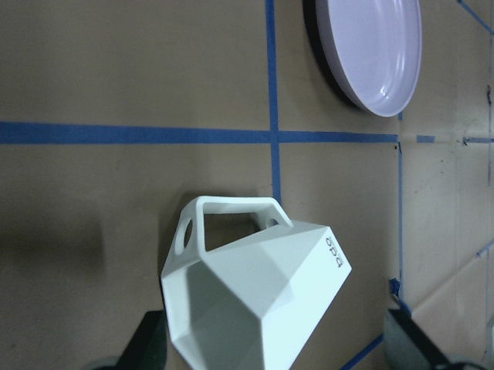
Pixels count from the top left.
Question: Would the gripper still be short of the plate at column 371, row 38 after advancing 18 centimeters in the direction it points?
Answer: Yes

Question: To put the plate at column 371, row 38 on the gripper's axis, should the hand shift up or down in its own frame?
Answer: Go up.

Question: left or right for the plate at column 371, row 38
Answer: Hmm, right.

